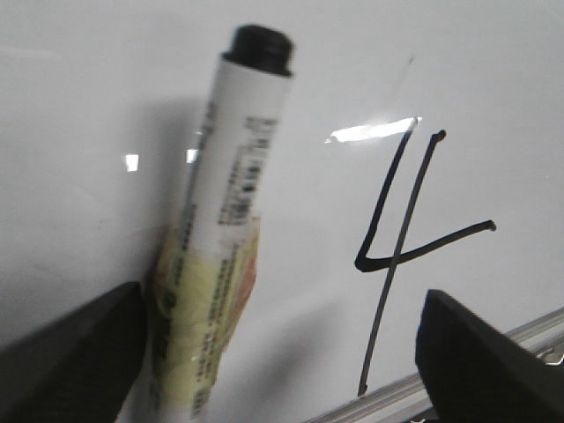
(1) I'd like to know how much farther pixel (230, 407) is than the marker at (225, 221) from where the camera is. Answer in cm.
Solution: 4.9 cm
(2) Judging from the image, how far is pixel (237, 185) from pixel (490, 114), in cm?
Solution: 11.0 cm
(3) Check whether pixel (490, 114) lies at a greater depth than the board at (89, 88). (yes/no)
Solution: Yes
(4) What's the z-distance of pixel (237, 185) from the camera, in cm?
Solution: 8.3 cm
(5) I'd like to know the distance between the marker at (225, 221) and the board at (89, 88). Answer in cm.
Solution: 4.3 cm
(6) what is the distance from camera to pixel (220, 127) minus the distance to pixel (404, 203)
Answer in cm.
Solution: -6.3 cm
